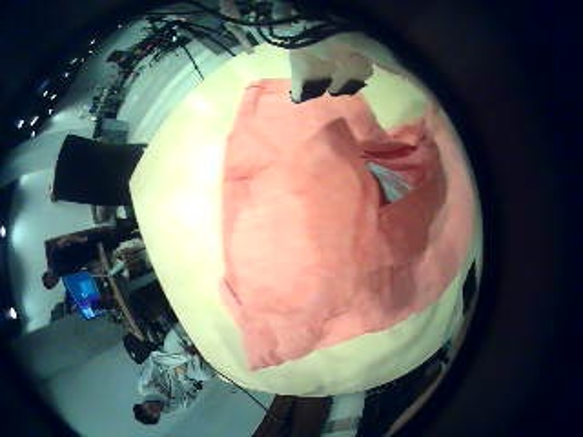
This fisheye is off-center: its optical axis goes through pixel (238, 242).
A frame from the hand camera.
Q1. From the camera's point of view, is the surface at (297, 317) more than 6 cm away?
A1. Yes.

Q2. Roughly how far is the surface at (263, 223) from the surface at (175, 255) in the actual scene in centimetres? Digits only.
A2. 21.9

Q3. Is the surface at (263, 223) more remote from the camera than the surface at (321, 182)?
A3. Yes.

Q4. Of the surface at (141, 133) and the surface at (243, 135), which has the smaller depth?
A4. surface at (243, 135)

Q5. Say the depth of the surface at (175, 255). Answer in centimetres. Digits only.
A5. 28.0

Q6. How far from the surface at (199, 146) is the surface at (243, 135) in centimetres? Digits only.
A6. 9.5

Q7. Range to the surface at (199, 146) in centimetres? Digits only.
A7. 19.0

